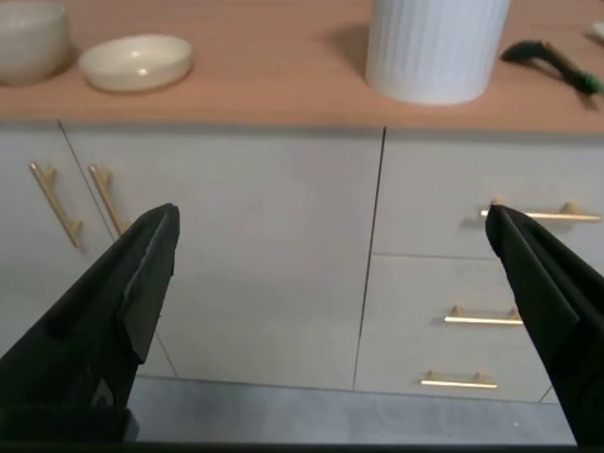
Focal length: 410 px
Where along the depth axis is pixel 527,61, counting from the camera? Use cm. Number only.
50.6
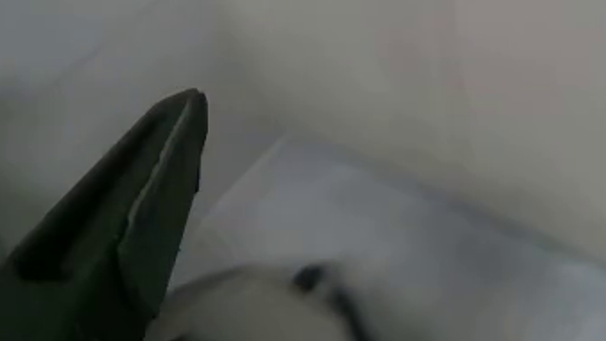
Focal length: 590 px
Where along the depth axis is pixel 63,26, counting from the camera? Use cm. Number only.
71.5
